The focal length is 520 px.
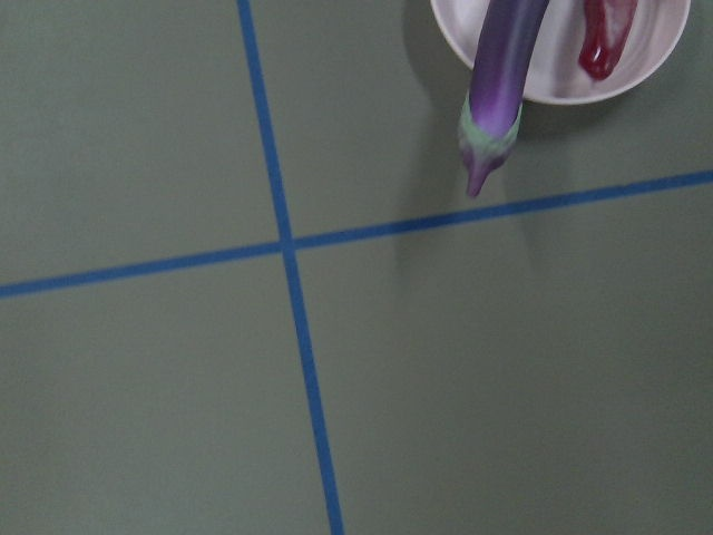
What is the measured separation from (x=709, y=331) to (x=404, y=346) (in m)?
0.236

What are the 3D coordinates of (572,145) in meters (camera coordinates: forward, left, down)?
(0.406, -0.169, -0.098)

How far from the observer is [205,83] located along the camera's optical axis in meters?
0.407

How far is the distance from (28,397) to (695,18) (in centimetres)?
60.4

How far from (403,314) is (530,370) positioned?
0.349ft

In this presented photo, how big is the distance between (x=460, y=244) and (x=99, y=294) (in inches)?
11.10

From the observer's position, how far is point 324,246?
15.81 inches

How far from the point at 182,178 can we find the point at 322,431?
0.224m

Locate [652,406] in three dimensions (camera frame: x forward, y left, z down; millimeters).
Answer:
(396, -227, 105)

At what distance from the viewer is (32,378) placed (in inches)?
15.61

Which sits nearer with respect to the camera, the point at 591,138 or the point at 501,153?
the point at 501,153

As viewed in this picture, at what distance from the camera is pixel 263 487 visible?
1.291 ft

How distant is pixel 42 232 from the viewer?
0.401m

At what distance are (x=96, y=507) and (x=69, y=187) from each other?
0.247 metres

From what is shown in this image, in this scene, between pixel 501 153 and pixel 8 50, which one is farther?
pixel 8 50

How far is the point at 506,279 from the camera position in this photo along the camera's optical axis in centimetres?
40.1

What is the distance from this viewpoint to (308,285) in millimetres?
400

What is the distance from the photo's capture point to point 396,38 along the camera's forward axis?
409 millimetres

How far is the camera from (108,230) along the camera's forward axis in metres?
0.402

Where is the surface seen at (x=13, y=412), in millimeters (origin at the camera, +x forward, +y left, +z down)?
(396, 263, 110)
